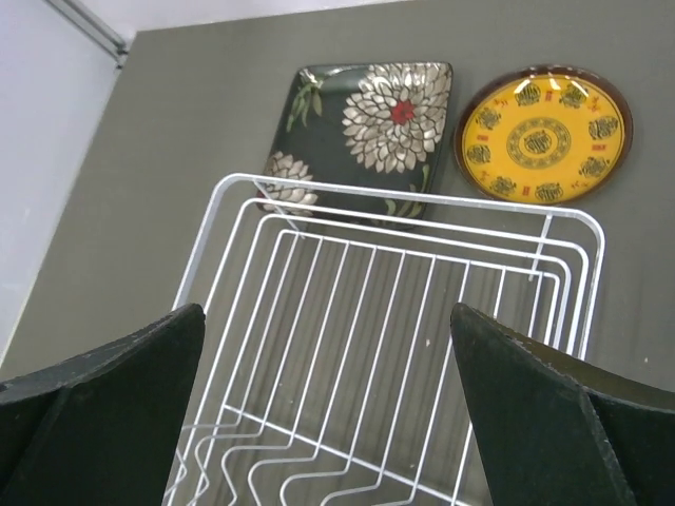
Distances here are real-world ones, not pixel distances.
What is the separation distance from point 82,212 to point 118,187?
0.241ft

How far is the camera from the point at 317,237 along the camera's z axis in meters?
0.450

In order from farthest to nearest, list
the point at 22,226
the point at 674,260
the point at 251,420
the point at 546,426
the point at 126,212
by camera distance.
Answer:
the point at 22,226
the point at 126,212
the point at 251,420
the point at 674,260
the point at 546,426

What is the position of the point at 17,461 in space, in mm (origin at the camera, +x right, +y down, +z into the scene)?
(-48, 31, 61)

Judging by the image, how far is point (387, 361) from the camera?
38.9cm

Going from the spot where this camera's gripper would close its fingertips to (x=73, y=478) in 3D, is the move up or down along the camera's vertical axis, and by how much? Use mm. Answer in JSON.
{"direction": "down", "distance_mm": 20}

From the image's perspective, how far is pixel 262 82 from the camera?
55.7 centimetres

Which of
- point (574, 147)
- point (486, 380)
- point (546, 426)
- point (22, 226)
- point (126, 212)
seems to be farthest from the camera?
point (22, 226)

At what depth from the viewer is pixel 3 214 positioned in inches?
25.41

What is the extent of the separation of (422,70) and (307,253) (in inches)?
9.23

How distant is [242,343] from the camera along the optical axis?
17.74 inches

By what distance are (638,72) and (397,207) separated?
25.5 centimetres

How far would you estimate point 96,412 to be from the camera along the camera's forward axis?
0.081 meters

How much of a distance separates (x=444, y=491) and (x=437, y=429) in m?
0.048

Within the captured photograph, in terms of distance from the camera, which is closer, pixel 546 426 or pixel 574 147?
pixel 546 426

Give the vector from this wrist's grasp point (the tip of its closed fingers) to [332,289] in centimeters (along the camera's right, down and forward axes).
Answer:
(-0.1, 1.4, 27.9)

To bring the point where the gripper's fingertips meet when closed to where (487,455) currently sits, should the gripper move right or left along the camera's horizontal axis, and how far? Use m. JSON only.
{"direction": "right", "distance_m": 0.046}

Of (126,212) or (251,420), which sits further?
(126,212)

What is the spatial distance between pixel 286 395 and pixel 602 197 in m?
0.349

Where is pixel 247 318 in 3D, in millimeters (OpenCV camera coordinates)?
(-100, 69, 457)

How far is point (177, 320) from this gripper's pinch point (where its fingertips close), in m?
0.051

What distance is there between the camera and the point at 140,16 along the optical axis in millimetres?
668

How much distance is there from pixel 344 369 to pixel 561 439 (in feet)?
1.095

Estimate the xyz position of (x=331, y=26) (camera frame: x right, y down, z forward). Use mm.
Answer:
(-8, -302, 539)

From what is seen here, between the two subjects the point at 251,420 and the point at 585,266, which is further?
the point at 251,420

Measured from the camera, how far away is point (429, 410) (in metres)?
0.363

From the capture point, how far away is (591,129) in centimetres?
37.8
